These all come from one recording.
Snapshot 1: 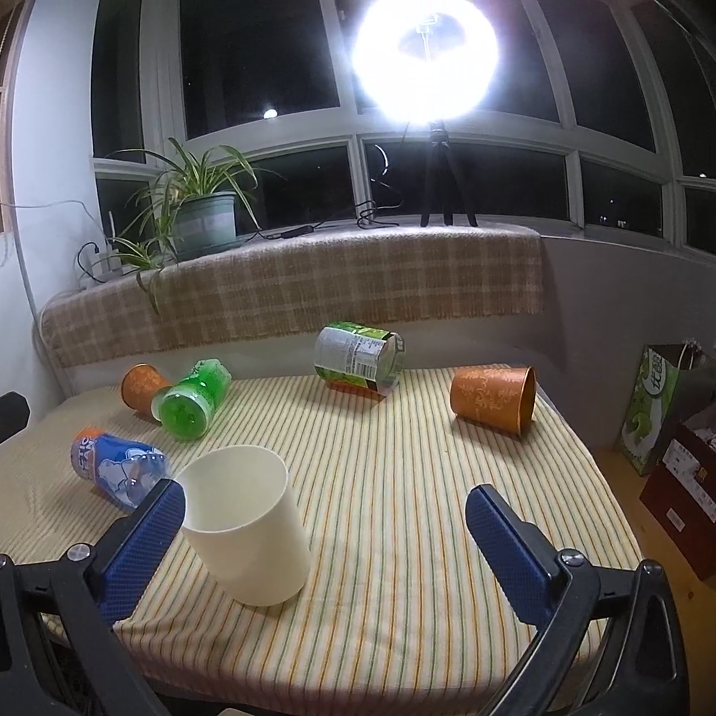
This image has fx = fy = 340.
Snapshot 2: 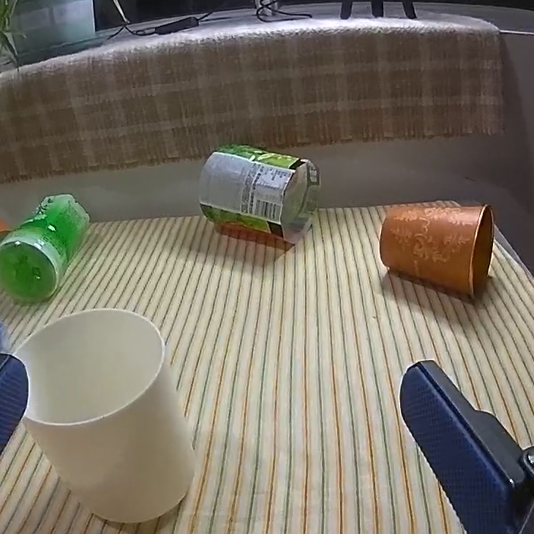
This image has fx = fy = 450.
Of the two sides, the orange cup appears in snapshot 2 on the right.
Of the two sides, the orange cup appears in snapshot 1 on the right.
